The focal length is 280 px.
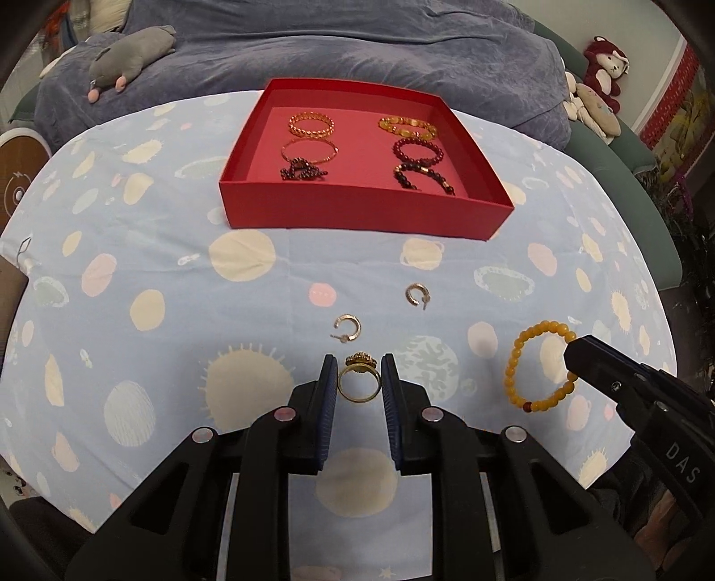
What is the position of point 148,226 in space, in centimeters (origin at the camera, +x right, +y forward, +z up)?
(-19.4, 19.5, 5.9)

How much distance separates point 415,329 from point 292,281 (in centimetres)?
9.5

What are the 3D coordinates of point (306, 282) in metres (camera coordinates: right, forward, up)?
(-0.038, 0.198, 0.006)

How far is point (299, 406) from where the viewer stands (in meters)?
0.087

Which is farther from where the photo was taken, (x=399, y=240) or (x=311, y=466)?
(x=399, y=240)

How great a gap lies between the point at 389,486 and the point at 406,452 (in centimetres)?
10.7

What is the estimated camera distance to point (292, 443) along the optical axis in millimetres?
70

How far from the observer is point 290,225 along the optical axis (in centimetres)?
21.3

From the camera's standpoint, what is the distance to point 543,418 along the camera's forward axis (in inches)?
6.80

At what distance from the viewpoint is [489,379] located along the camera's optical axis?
18.5 cm

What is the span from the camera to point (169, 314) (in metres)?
0.167

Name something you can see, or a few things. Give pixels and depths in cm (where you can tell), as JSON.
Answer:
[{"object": "table cloth", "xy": [179, 268], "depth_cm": 18.3}, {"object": "blue-covered sofa", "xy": [358, 45]}, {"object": "grey plush toy", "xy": [130, 47]}, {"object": "gold ring", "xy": [359, 385]}, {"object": "red tray", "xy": [358, 215], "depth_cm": 21.0}]

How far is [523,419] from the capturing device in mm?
171

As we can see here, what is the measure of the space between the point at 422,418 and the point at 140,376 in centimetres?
18.6

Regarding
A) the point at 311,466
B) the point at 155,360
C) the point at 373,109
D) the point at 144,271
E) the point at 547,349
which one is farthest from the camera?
the point at 373,109

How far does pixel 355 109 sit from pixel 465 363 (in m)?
0.356

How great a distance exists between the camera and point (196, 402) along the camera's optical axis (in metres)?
0.145

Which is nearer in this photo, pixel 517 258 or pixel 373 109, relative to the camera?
pixel 517 258
